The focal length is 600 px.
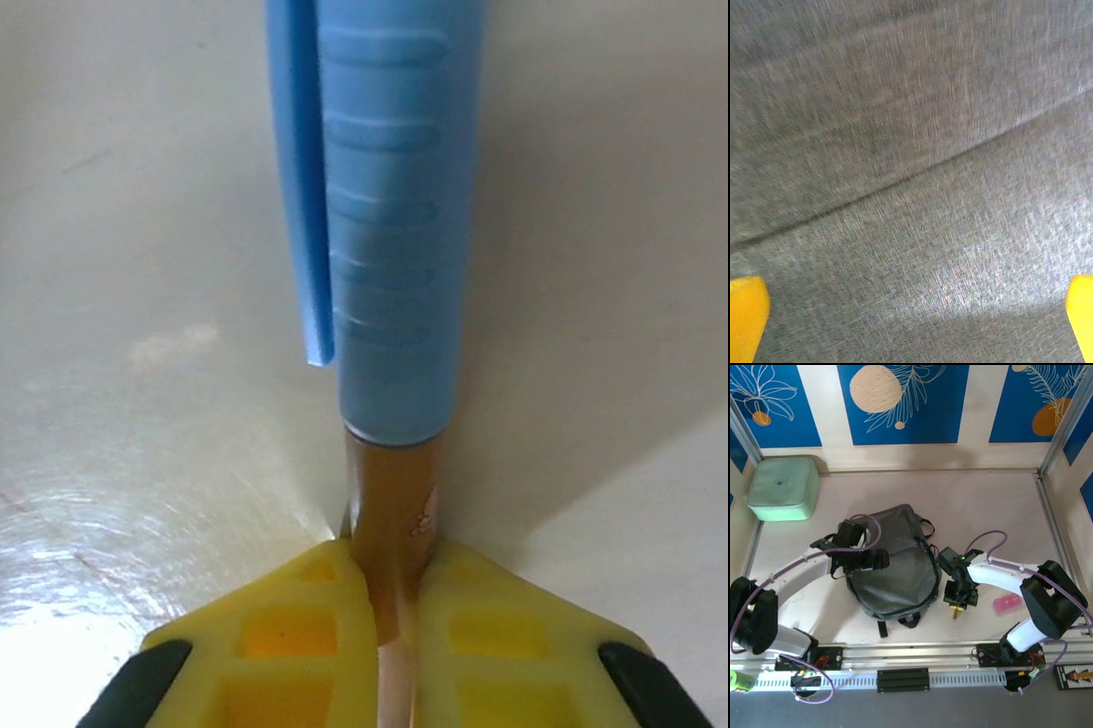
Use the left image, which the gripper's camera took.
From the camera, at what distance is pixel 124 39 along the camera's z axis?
54 mm

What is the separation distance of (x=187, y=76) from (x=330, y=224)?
0.061ft

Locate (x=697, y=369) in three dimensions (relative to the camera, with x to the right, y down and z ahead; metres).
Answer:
(0.041, 0.001, 0.071)

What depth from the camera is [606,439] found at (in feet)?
0.26

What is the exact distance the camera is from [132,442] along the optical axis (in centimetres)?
8.1

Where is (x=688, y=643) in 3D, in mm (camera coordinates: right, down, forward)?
(58, 50, 104)

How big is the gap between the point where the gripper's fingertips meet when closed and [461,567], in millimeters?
16

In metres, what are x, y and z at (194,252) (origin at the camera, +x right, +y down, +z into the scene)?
(-0.018, -0.012, 0.065)

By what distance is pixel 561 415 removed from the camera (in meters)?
0.08

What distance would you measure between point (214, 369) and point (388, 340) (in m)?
0.02

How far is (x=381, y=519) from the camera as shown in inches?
3.04

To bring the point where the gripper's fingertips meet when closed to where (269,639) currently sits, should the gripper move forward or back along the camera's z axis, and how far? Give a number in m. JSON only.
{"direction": "back", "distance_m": 0.023}

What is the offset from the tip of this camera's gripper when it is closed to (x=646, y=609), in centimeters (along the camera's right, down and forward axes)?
(4.3, 0.8, 0.5)

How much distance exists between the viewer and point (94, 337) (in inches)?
2.83

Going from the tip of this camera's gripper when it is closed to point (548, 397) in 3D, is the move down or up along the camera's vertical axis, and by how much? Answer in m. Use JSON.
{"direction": "up", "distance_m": 0.029}

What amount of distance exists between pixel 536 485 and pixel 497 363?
0.02 metres

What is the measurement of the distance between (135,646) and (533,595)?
7.7 centimetres

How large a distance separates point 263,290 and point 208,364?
1.3cm

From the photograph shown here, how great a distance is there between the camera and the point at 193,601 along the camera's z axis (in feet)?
0.33

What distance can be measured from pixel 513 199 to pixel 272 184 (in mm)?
25

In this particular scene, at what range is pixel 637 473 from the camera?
81 millimetres

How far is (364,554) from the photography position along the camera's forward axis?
0.08 metres
